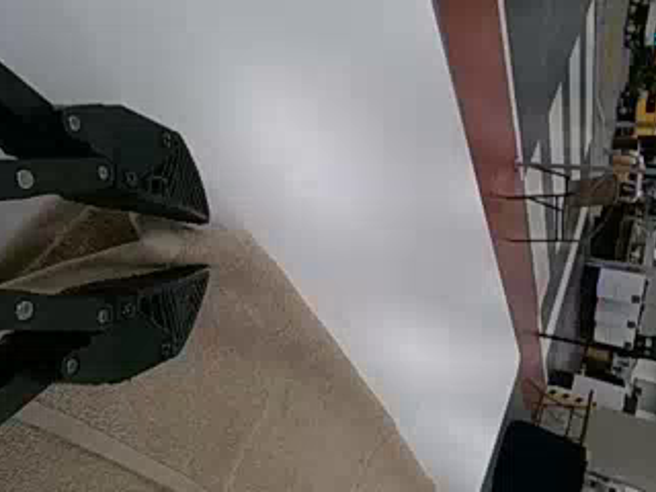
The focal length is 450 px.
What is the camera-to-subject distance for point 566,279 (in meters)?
6.371

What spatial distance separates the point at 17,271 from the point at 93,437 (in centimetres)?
8.5

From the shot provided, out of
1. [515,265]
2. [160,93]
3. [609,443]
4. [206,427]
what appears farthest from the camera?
[609,443]

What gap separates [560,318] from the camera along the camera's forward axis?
21.116 feet

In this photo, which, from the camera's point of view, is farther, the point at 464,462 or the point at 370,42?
the point at 464,462

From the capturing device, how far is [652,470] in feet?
17.362

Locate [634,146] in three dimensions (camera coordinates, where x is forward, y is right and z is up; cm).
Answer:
(721.4, 527.1, 171.3)

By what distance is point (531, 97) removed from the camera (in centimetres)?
362.4

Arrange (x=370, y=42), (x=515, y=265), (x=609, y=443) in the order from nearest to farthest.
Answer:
1. (x=370, y=42)
2. (x=515, y=265)
3. (x=609, y=443)

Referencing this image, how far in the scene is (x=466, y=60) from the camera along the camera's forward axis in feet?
8.079

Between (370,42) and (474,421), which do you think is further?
(474,421)

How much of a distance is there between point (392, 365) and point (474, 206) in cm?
26.2

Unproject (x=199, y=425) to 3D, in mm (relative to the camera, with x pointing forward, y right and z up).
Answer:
(274, -77, -109)

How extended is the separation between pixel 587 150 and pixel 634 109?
2454 millimetres

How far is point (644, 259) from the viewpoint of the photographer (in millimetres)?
7619

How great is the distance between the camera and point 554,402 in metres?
5.724

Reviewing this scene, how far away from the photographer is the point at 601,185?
10.772ft

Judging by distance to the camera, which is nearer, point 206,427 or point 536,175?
point 206,427

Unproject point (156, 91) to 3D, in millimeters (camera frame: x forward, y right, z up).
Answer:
(226, -85, 77)

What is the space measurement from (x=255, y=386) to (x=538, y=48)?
411.1 cm

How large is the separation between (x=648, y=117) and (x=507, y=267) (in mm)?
5540

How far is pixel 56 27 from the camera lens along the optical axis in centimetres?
18.9

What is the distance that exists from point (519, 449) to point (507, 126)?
3.274 metres
